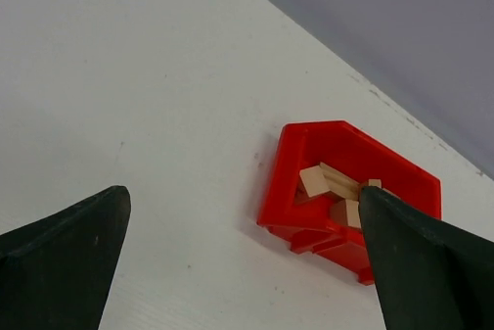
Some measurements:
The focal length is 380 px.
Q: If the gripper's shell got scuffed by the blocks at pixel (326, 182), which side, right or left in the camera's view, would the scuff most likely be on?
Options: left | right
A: right
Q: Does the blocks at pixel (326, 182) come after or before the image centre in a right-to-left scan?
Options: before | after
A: before
